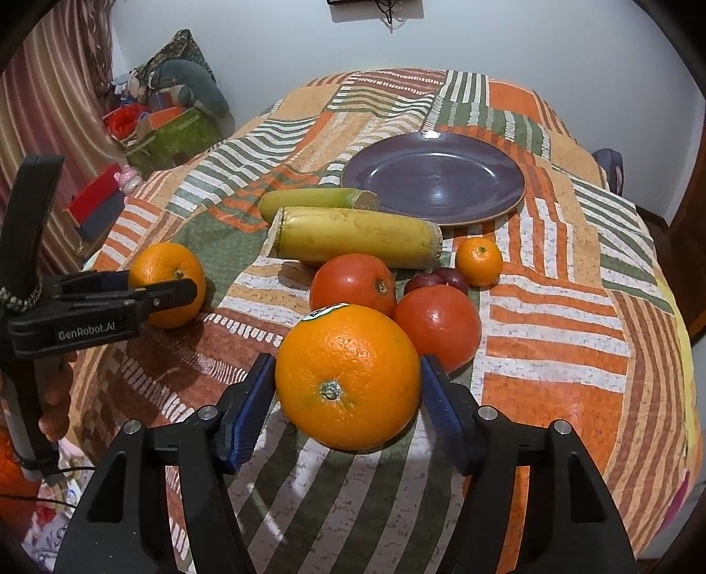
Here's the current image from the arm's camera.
[request] How much is the distance from point (375, 245) to the stickered orange at (349, 375)? [centimeters]
[reply] ~9.1 centimetres
[request] Does the stickered orange at (349, 375) sit beyond the 20 centimetres mark from the camera? (yes/no)
[reply] no
[request] How far does point (508, 290) sit from point (120, 243)? [centimeters]
[reply] ~45.2 centimetres
[request] Determine whether point (120, 243) or point (306, 417) is closer to the camera.
[reply] point (306, 417)
[request] how far between point (306, 417) and point (408, 522)
[centimeters]
[reply] ~6.3 centimetres
